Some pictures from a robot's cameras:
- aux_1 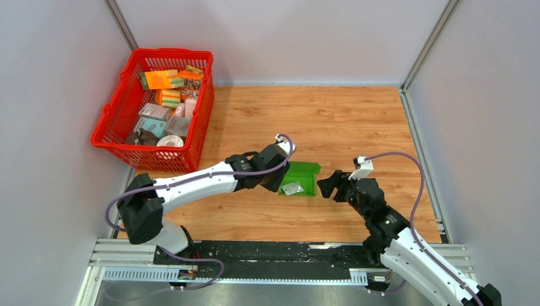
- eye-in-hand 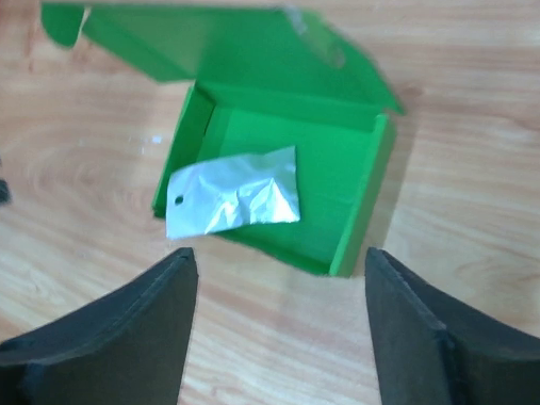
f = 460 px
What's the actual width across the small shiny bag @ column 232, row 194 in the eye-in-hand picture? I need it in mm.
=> 42 mm
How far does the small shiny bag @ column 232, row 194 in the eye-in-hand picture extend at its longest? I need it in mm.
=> 76 mm
